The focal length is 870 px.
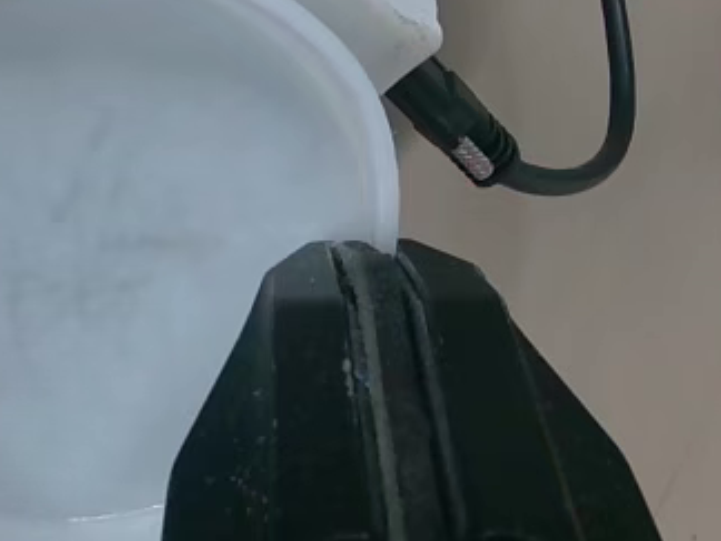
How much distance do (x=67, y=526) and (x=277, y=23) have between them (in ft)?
0.198

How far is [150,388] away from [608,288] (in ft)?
0.744

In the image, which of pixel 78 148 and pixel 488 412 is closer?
pixel 488 412

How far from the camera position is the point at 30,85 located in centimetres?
9.2

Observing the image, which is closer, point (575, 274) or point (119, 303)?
point (119, 303)

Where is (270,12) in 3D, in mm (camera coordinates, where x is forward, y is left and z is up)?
(95, 10, 29)

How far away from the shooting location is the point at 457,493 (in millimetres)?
61

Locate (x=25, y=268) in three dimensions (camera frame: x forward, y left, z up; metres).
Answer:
(0.097, 0.038, 0.000)

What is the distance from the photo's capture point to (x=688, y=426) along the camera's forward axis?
1.064 ft

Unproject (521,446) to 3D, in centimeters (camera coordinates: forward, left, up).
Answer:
(6.5, -1.1, -1.2)

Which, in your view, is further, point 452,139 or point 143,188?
point 452,139

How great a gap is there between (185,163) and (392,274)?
33mm

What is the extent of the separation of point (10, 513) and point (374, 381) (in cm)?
4.9

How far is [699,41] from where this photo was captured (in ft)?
1.031

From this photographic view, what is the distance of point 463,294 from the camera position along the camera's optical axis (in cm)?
8.0

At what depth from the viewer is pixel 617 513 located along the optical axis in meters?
0.065

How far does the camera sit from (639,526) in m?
0.065

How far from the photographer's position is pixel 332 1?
0.122 m

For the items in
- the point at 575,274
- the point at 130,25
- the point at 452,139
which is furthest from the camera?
the point at 575,274

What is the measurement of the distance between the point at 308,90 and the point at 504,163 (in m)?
0.064

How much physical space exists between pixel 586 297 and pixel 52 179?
229 millimetres

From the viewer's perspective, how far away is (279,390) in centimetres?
6.6

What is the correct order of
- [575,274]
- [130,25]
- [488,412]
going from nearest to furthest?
[488,412] → [130,25] → [575,274]
